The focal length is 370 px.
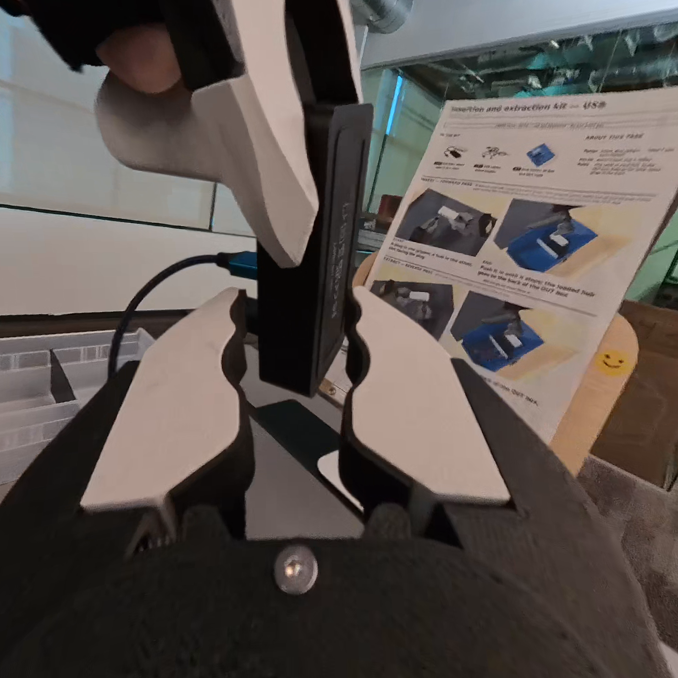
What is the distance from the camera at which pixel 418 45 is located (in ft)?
9.203

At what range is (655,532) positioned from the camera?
1.932 metres

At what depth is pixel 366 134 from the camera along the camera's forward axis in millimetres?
127

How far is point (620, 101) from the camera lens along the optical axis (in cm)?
40.5

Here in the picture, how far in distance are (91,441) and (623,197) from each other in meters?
0.482

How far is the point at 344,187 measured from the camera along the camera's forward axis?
4.71 inches

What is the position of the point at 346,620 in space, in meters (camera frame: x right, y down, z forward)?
(0.000, 0.034, 0.049)

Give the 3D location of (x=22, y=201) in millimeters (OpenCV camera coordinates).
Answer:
(-2048, -888, 2093)

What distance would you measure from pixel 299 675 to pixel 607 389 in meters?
0.418

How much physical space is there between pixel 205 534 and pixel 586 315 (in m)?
0.425

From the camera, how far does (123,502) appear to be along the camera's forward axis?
61 mm

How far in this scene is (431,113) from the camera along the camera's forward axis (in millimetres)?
4689

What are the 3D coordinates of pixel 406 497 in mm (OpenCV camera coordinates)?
(11, 27, 69)

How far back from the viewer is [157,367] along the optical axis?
87 mm

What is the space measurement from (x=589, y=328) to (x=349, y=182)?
356 millimetres

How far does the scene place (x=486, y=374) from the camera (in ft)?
1.434
